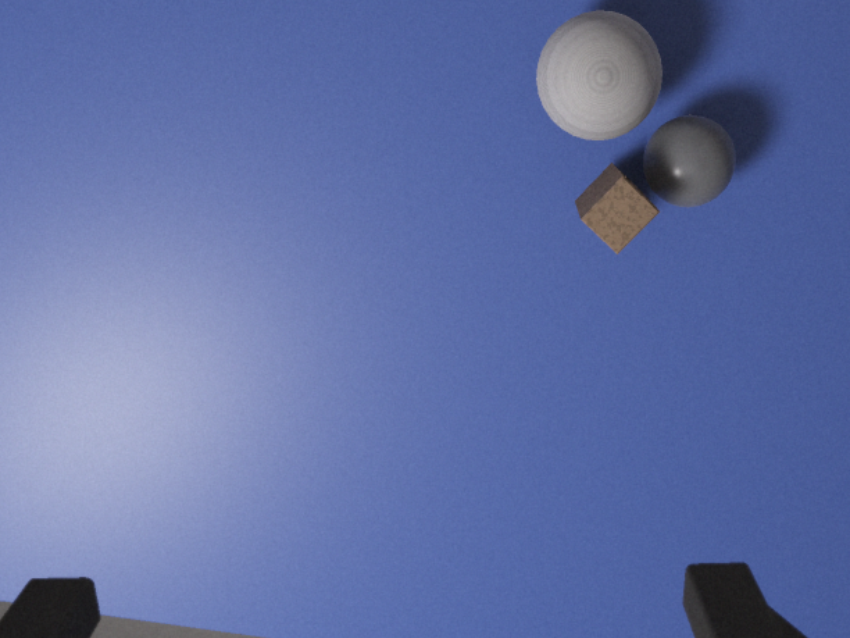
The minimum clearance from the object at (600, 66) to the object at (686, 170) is 0.9 centimetres.
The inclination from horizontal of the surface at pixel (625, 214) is 0 degrees.
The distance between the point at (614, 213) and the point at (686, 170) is 4.2 centimetres.
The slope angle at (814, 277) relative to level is 0 degrees.
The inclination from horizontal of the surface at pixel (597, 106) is 26 degrees.
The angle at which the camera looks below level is 73 degrees.
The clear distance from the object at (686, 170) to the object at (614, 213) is 0.4 centimetres.
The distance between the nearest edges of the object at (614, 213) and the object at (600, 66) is 1.4 centimetres.
